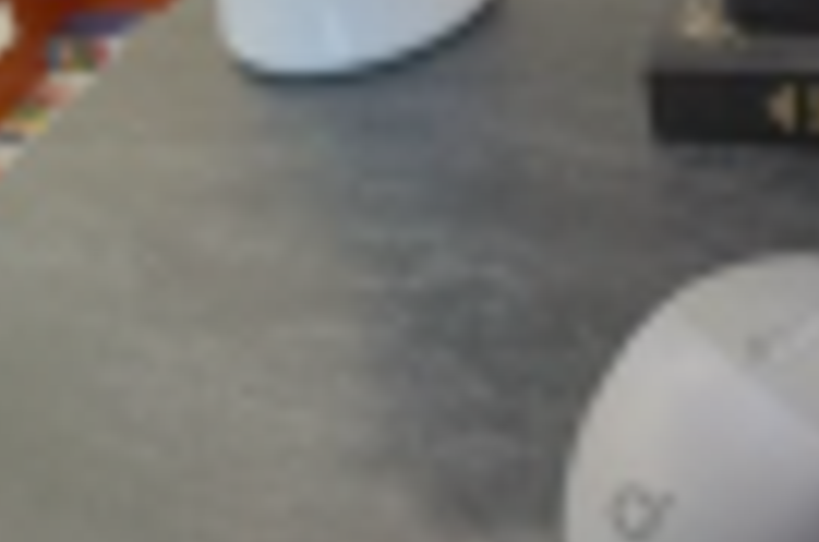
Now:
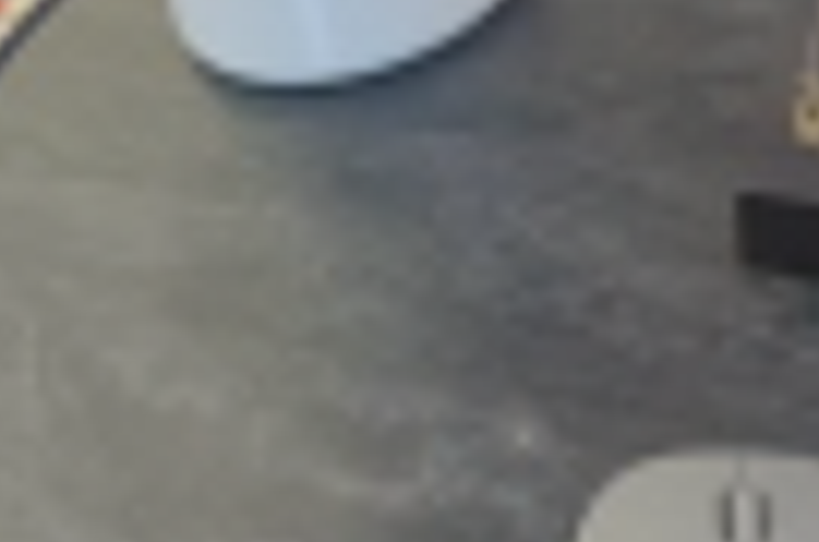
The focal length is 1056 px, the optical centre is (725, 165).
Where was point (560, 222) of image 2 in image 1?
[525, 130]
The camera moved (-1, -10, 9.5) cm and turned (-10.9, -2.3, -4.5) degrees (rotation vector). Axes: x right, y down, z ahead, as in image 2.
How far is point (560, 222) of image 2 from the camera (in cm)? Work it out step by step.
Match in image 1: (525, 130)
Lens distortion: small
With the camera's turn undone = (525, 130) rotated by (10.9, 2.3, 4.5) degrees = (575, -88)
Disparity in y = -88 - 222 = -310 px
Pixels from centre = -88 - 165 = -253 px
Depth = (focal length * move down - pixels from centre * move ahead) / disparity = (1056 * (-10) - (-253) * 9.5) / (-310) = (-10560 - (-2403.5)) / (-310) = -8156.5 / (-310) = 26.3 cm
